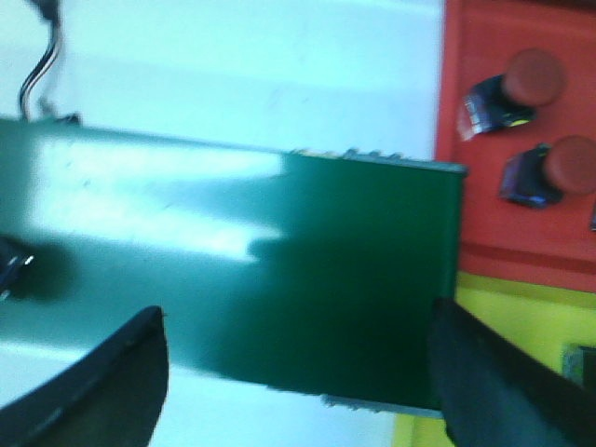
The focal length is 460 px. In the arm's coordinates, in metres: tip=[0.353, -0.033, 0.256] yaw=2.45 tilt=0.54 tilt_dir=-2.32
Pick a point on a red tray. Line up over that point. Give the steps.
Red tray: pixel (512, 241)
Going straight down, the gripper lands at: (296, 313)
Gap right in the image ≈ 0.168 m
Gap up in the image ≈ 0.048 m
Image right, in the arm's axes = (cos(yaw), sin(yaw)) = (cos(2.45), sin(2.45)) = (-0.770, 0.638)
Image up, in the arm's axes = (-sin(yaw), cos(yaw)) = (-0.638, -0.770)
Move = gap right × image right + gap up × image up = 0.168 × (-0.770, 0.638) + 0.048 × (-0.638, -0.770) = (-0.160, 0.070) m
New position = tip + move = (0.353, -0.033) + (-0.160, 0.070) = (0.193, 0.037) m
Distance to move = √((-0.160)² + 0.070²) = 0.175 m
Already lined up (within 0.02 m)? 0.175 ≥ 0.02, so no
